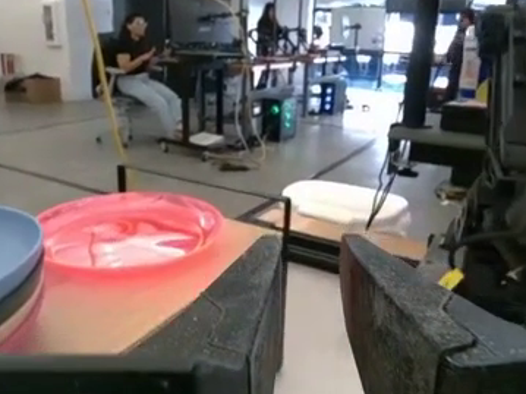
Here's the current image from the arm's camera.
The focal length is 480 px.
[request] If a curtain were drawn across the photo starting from the right edge, would the hot pink plate @ <125, 232> be hidden before the centre is?
[reply] no
[request] If this photo were printed on thin paper and viewed from the front, which side would the hot pink plate @ <125, 232> be on, right or left?
[reply] left
